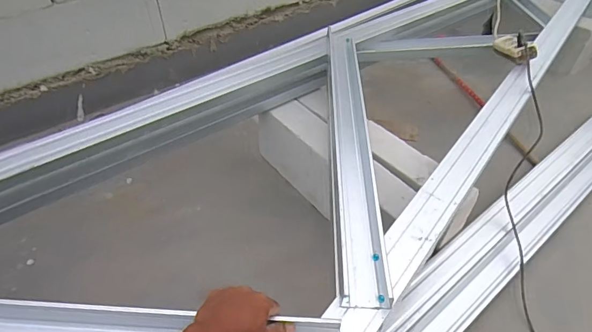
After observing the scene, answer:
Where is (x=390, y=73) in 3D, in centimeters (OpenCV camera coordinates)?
(37.3, -36.7, 159.9)

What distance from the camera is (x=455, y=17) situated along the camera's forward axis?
1421mm

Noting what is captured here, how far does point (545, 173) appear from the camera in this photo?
46.61 inches

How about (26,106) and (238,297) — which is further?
(26,106)

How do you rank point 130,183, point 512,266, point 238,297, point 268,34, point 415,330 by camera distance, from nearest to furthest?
point 238,297 → point 415,330 → point 512,266 → point 130,183 → point 268,34

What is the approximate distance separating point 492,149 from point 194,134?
0.739m

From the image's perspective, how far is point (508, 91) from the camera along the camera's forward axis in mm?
1043

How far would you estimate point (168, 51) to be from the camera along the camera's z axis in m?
1.401

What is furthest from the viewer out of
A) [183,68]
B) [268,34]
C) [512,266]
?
[268,34]

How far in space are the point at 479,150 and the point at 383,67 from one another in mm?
837

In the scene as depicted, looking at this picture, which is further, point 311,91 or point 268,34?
point 268,34

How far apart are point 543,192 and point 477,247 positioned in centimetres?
31.2

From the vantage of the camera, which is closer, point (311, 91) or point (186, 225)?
point (186, 225)

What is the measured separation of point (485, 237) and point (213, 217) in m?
0.703

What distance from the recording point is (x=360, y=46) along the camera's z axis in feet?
4.294

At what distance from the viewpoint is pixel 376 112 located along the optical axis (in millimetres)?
1459

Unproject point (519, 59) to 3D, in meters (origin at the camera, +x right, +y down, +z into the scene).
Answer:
(0.628, -0.300, 1.132)

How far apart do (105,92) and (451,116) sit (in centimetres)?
119.2

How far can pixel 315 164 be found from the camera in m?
1.039

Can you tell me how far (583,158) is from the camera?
1.256m

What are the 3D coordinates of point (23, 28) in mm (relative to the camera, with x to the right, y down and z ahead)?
(-760, -385, 1126)

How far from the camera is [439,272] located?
0.925 metres

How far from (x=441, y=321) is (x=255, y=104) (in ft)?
2.251
